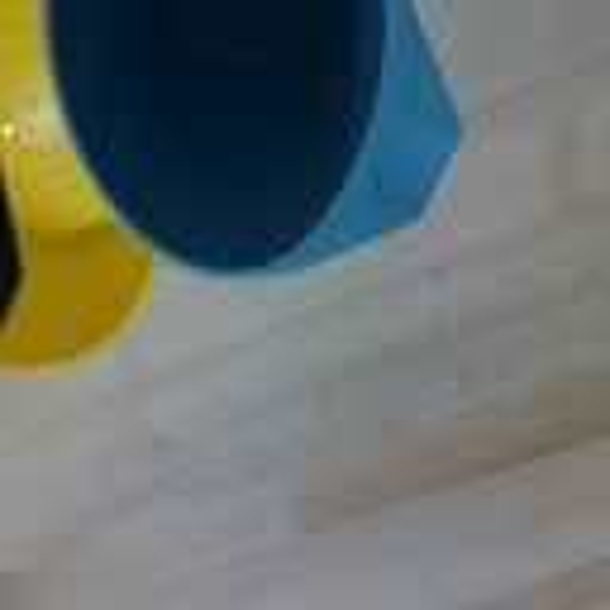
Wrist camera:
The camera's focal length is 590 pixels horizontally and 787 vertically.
* **true distance the surface at (40, 235) to the surface at (364, 455):** 17.7 cm
* **the surface at (250, 393) compared to the surface at (402, 140), nearer:** The surface at (402, 140)
* **cup (x, y):** (226, 121)
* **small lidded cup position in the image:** No small lidded cup in this image
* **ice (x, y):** No ice in view
